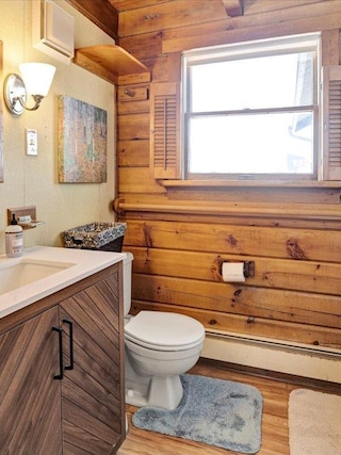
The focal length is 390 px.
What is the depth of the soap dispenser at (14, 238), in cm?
163.6
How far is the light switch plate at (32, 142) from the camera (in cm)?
184.8
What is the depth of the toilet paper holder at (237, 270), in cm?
239.3
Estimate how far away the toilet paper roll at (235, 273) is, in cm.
236.3
